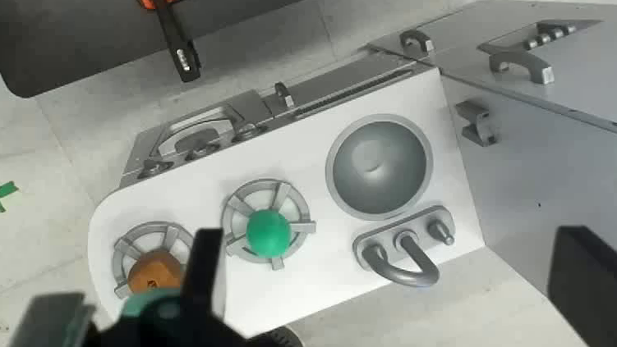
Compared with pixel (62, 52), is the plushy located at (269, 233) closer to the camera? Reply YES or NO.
NO
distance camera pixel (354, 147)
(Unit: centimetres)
About 89.2 cm
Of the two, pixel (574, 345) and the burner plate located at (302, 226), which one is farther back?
Pixel (574, 345)
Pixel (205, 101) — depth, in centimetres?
About 126.0 cm
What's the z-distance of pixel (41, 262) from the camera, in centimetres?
About 130.0 cm
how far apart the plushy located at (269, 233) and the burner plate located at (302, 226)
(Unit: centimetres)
About 6.1 cm
